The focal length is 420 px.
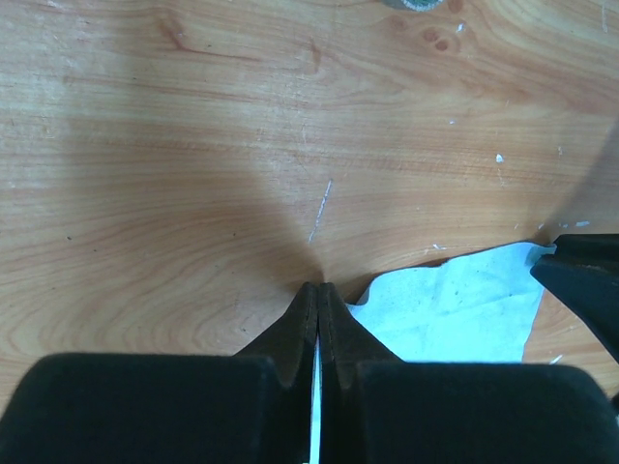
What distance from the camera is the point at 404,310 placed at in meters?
0.172

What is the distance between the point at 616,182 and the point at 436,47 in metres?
0.120

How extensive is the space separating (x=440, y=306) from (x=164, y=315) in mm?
112

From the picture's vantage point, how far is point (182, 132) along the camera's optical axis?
111 millimetres

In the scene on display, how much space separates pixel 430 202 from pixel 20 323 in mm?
136

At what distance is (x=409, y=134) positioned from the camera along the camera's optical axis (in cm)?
13.4

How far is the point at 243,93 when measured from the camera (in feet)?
0.365

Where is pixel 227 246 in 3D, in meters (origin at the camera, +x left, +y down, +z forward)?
(0.026, 0.005, 0.132)

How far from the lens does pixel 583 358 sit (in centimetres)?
25.3

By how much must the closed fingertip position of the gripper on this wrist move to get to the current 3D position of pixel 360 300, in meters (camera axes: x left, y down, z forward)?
(-0.016, 0.007, 0.014)

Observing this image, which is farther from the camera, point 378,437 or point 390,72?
point 390,72

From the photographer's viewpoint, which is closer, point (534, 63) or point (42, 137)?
point (42, 137)

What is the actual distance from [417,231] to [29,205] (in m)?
0.122

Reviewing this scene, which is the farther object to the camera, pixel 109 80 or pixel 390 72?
pixel 390 72

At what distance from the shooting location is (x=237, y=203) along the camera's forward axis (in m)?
0.126

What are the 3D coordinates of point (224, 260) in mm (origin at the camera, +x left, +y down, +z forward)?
(27, 9, 134)

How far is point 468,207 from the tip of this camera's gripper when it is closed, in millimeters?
65

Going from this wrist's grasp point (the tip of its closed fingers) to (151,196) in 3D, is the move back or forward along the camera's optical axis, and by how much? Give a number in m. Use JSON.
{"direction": "back", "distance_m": 0.033}

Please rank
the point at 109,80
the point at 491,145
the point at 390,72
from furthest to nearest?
the point at 491,145
the point at 390,72
the point at 109,80

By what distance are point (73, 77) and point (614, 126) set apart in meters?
0.190

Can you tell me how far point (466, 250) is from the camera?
170 millimetres

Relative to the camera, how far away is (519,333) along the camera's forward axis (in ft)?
0.696

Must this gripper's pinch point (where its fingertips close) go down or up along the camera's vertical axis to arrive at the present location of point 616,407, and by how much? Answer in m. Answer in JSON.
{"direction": "down", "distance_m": 0.109}

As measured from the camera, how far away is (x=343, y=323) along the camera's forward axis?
102 mm

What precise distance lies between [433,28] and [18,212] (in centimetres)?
12.3

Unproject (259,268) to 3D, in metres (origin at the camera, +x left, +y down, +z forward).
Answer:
(0.016, 0.012, 0.140)

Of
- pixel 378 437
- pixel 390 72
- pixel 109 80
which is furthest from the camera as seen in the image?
pixel 390 72
